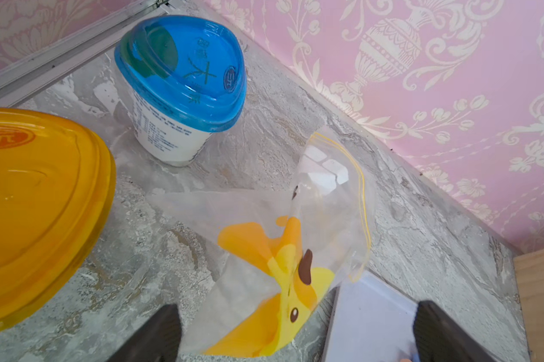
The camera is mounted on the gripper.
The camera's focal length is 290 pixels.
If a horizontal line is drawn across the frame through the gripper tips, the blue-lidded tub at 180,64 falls above it.
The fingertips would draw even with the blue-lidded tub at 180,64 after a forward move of 6.7 inches.
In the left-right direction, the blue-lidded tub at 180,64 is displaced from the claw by 3.7 inches to the left.
